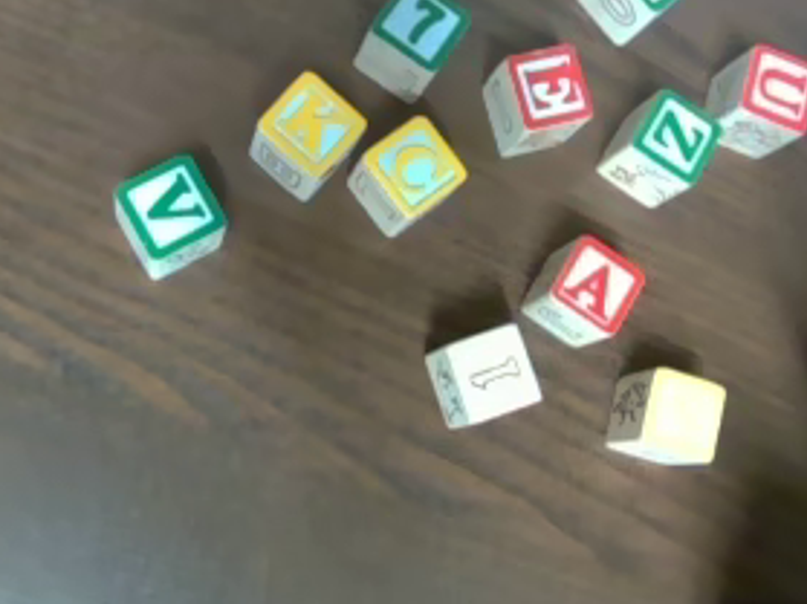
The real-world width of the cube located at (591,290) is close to 3.7 centimeters.
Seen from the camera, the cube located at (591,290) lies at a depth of 35.1 centimeters.
